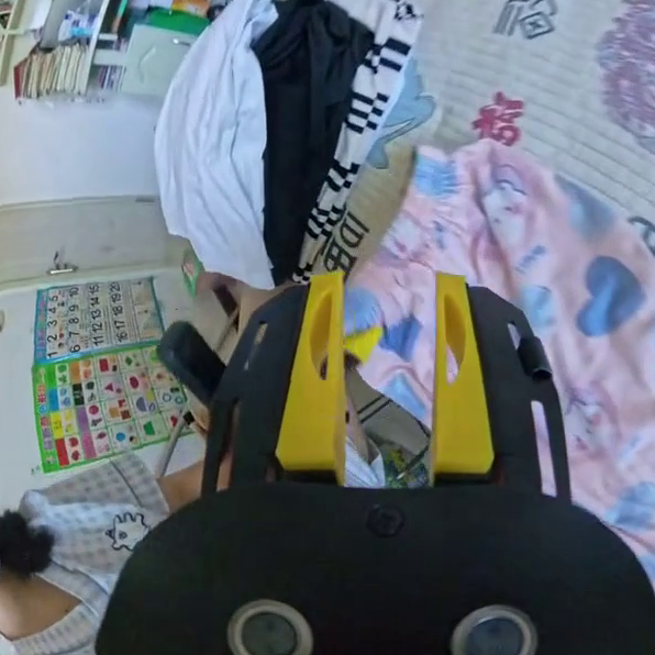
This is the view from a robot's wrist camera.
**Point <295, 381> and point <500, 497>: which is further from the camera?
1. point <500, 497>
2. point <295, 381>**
2

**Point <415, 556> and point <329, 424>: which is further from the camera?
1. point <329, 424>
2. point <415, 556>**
1

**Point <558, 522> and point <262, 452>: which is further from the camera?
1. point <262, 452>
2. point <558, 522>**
1

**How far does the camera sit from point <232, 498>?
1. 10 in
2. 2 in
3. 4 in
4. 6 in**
2

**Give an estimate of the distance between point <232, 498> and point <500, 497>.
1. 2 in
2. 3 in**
1

